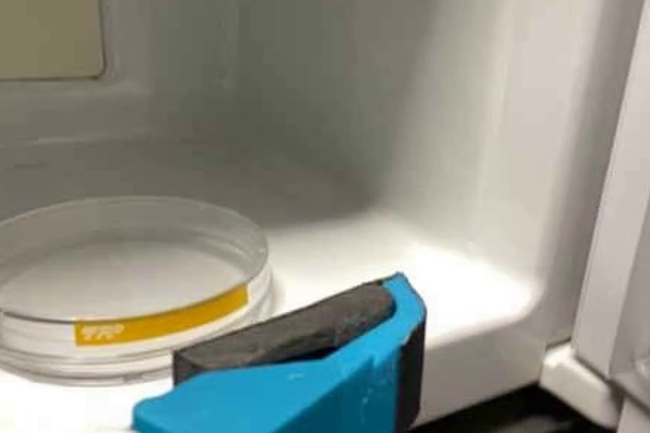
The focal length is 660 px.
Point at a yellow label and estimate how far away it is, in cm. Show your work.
Location: (109, 332)
Opposite edges: (76, 338), (246, 301)
Size in pixels = √((246 − 76)² + (338 − 301)²) = 174 px
Actual size ≈ 4.7 cm
Distance from the camera = focal length × actual size ÷ size in pixels = 660 × 4.7 ÷ 174 = 17.8 cm
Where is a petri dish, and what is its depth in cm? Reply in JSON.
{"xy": [83, 292], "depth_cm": 21.7}
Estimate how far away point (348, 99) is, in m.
0.32
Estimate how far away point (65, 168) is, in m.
0.36
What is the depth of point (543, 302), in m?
0.23
